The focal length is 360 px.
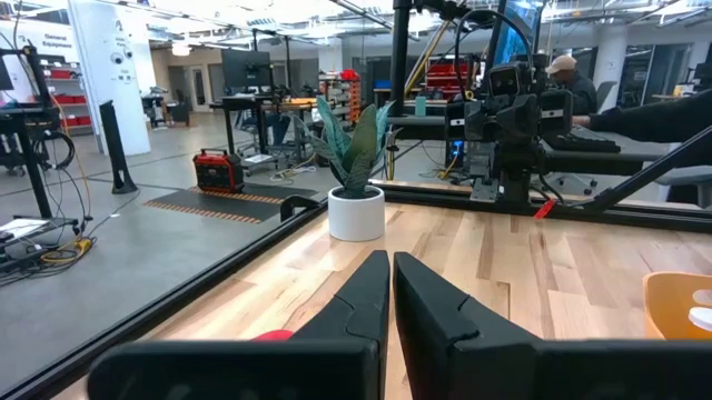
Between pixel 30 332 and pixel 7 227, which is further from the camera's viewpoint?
pixel 7 227

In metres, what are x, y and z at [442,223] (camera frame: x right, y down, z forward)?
(0.118, 0.030, 0.515)

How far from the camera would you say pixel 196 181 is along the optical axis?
338.9 centimetres

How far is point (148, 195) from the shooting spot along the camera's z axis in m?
3.178

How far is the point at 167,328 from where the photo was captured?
0.352 m

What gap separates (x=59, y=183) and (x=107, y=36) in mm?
1643

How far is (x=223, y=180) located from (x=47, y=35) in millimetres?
2740

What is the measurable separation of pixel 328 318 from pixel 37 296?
2.500m

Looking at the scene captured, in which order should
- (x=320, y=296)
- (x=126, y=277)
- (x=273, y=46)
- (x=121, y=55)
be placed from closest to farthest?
(x=320, y=296)
(x=126, y=277)
(x=121, y=55)
(x=273, y=46)

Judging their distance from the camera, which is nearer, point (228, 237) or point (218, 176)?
point (228, 237)

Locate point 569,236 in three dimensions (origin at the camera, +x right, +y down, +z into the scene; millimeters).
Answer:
(266, 42, 454)

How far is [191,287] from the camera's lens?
403 mm

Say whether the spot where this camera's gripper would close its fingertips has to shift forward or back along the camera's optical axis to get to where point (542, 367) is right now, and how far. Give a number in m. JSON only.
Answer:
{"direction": "back", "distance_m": 0.074}

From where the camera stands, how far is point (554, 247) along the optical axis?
1.419 feet

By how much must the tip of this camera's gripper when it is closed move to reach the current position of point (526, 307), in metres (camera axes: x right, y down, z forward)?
(0.149, 0.080, 0.232)

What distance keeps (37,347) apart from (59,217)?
143.3 cm

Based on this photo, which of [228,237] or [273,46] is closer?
[228,237]

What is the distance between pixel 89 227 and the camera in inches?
103.38

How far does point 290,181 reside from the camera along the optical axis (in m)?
3.190

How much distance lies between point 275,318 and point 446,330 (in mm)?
322

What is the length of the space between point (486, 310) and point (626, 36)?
4875 mm

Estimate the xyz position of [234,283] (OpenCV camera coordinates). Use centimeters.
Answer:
(-14.4, 9.3, 41.5)

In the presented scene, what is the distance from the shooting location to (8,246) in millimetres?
2180

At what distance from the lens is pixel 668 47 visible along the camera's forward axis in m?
3.601

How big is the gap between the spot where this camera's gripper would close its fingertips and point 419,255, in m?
0.340

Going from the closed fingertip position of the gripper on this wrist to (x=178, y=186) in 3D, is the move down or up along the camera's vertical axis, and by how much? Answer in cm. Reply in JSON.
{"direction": "up", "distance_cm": 17.9}

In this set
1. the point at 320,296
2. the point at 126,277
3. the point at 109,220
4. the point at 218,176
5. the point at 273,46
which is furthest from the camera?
the point at 273,46
